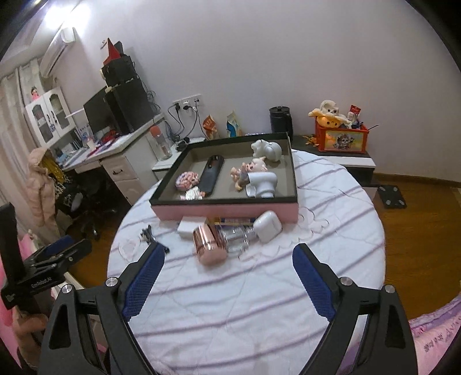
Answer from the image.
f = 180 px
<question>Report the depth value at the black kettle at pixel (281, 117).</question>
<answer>around 94.6 cm</answer>
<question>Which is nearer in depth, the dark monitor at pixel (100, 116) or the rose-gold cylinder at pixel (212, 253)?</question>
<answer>the rose-gold cylinder</answer>
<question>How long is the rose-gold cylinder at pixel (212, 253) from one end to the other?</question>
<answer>around 6.4 cm</answer>
